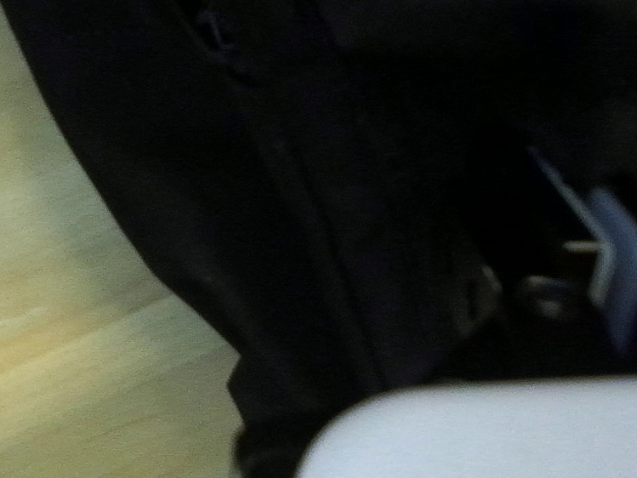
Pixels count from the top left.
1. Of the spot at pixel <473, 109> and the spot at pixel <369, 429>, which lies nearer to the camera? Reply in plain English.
Between the spot at pixel <369, 429> and the spot at pixel <473, 109>, the nearer to the camera turns out to be the spot at pixel <369, 429>.
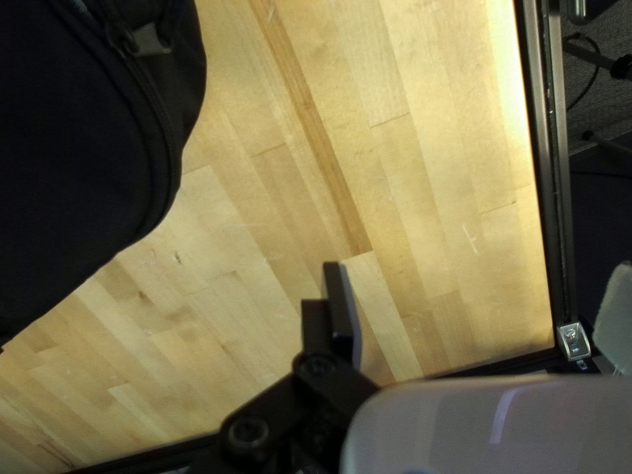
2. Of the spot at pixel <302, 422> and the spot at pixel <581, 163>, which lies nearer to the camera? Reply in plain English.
Between the spot at pixel <581, 163> and the spot at pixel <302, 422>, the nearer to the camera turns out to be the spot at pixel <302, 422>.
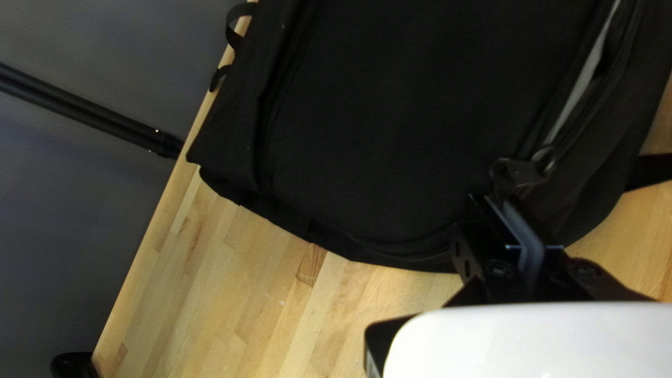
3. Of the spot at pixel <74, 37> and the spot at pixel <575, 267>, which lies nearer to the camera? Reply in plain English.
Between the spot at pixel <575, 267> and the spot at pixel <74, 37>, the nearer to the camera turns out to be the spot at pixel <575, 267>.
